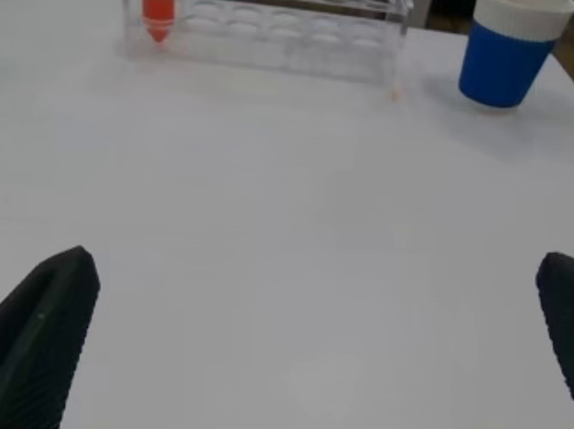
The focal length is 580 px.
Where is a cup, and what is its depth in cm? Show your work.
Position in the image: (523, 15)
Opposite edges: (470, 36), (548, 52)
Apparent span = √((548 − 470)² + (52 − 36)²) = 80 px
Physical span ≈ 6.3 cm
Distance from the camera = focal length × physical span ÷ apparent span = 580 × 6.3 ÷ 80 = 45.7 cm
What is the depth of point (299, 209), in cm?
37.4
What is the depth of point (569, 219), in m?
0.40
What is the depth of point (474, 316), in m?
0.32
